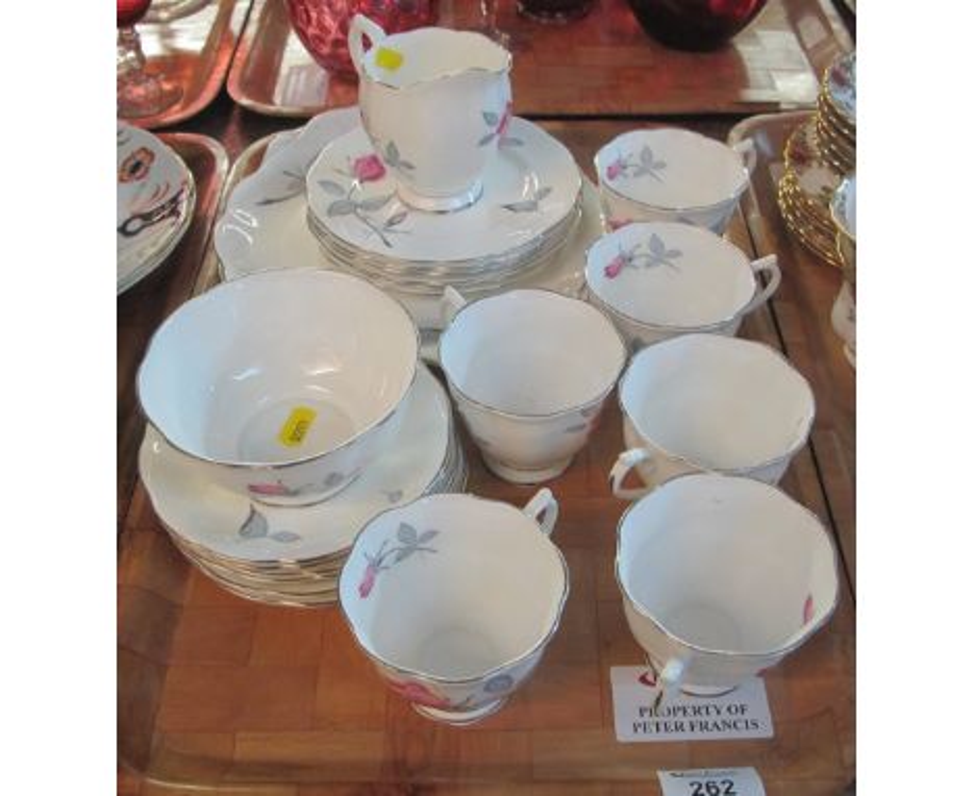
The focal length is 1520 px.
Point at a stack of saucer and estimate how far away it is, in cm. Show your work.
Location: (298, 530)
Endpoints: (178, 546), (461, 459)
Size in pixels = sqrt((461 - 178)**2 + (546 - 459)**2) = 296 px
True size ~ 11.7 cm
Distance from the camera = focal length * true size / size in pixels = 1520 * 11.7 / 296 = 60.1 cm
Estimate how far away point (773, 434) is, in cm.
66.0
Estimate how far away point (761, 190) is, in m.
0.81
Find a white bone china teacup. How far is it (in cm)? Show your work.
Location: (457, 599)
Endpoints: (392, 688), (542, 490)
Size in pixels = sqrt((542 - 392)**2 + (688 - 490)**2) = 248 px
True size ~ 9.6 cm
Distance from the camera = focal length * true size / size in pixels = 1520 * 9.6 / 248 = 58.8 cm
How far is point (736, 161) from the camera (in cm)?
76.4
